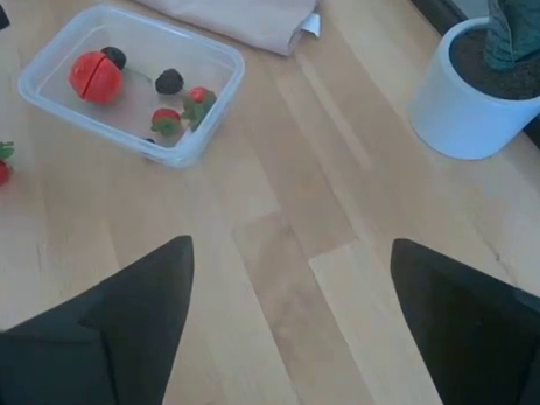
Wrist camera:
[request] Is the tupperware higher or lower than the gripper's aim point in the wrist camera, and by what distance? Measure in inches.
[reply] 1.5 inches up
[request] Sideways, where's the tupperware compared to the fingertips? Measure in inches.
[reply] 5.6 inches to the left
[request] Quick one: depth of the strawberry? Measure in inches.
[reply] 13.4 inches
[request] In tool terms, how much left/right and up/down until the tool tip points at the strawberry? Measure in inches.
[reply] 3.8 inches to the left, 0.2 inches up
[request] How much reach is still needed along the approach axis to get level with the tupperware? Measure in inches.
[reply] 12.0 inches
